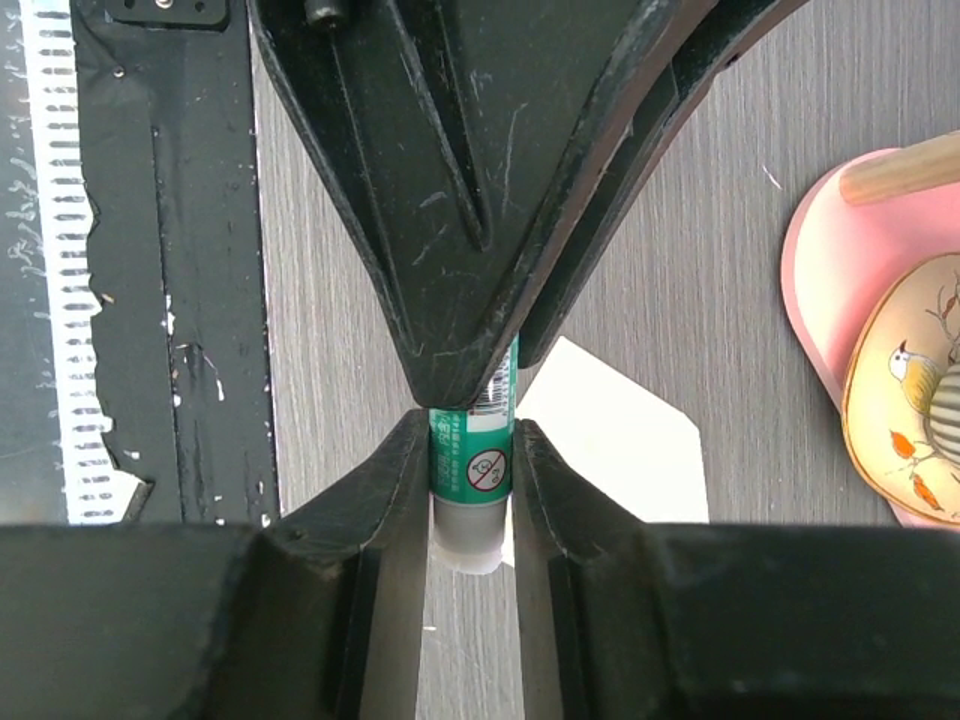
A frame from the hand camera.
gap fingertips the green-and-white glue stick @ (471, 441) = 0.024 meters
